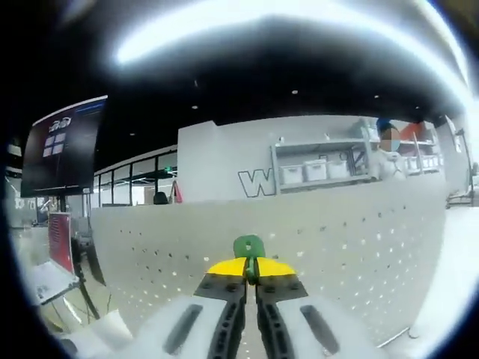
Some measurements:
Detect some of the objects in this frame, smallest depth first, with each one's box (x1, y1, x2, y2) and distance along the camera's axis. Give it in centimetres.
- black office chair: [153, 191, 169, 205]; 191.6 cm
- grey metal shelf: [281, 175, 371, 191]; 195.3 cm
- white storage bin: [327, 160, 350, 179]; 196.0 cm
- white storage bin: [304, 159, 327, 182]; 196.2 cm
- white storage bin: [280, 165, 303, 185]; 202.6 cm
- grey metal shelf: [275, 138, 364, 156]; 217.5 cm

